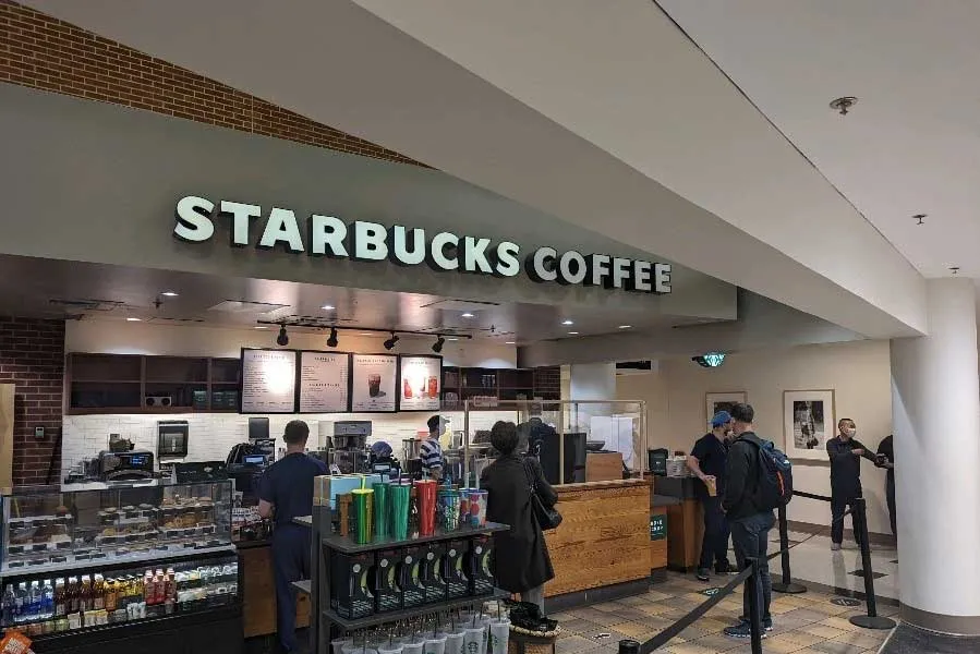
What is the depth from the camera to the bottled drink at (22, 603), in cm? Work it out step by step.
Opposite edges: (23, 582), (20, 620)
Real size across the line of sight ≈ 21.5 cm
Apparent size = √((23 − 20)² + (620 − 582)²) = 38 px
Focal length ≈ 760 px
Distance = focal length × real size / apparent size = 760 × 21.5 / 38 = 430.0 cm
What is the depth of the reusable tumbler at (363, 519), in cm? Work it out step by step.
Opposite edges: (362, 487), (362, 544)
Real size across the line of sight ≈ 27.4 cm
Apparent size = 544 − 487 = 57 px
Distance = focal length × real size / apparent size = 760 × 27.4 / 57 = 365.3 cm
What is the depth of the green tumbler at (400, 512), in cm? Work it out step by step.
Opposite edges: (400, 483), (400, 540)
Real size across the line of sight ≈ 28.7 cm
Apparent size = 540 − 483 = 57 px
Distance = focal length × real size / apparent size = 760 × 28.7 / 57 = 382.7 cm
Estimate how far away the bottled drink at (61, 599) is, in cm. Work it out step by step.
Opposite edges: (60, 578), (60, 616)
Real size across the line of sight ≈ 21.7 cm
Apparent size = 616 − 578 = 38 px
Distance = focal length × real size / apparent size = 760 × 21.7 / 38 = 434.0 cm
